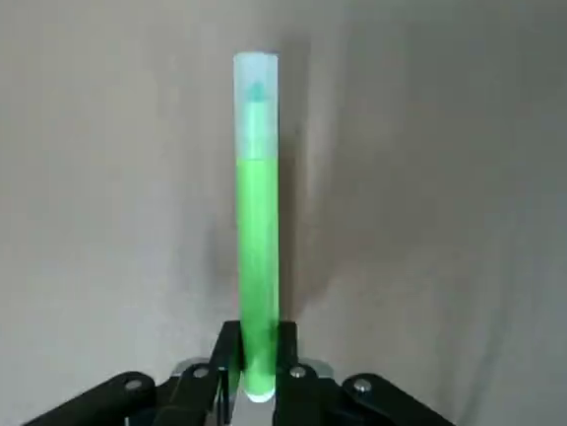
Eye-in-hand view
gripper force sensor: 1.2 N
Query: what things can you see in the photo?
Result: there's a bright green highlighter with a see-through cap, black gripper fingers with screws, and a plain greyish surface behind them.
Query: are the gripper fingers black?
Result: yes, they're black
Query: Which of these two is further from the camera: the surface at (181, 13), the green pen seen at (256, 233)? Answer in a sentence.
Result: Out of the surface at (181, 13) and the green pen seen at (256, 233), the one further from the camera is the surface at (181, 13).
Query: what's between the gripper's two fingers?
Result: a green highlighter
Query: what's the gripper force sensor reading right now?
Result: the gripper force sensor reads 1.2 N.
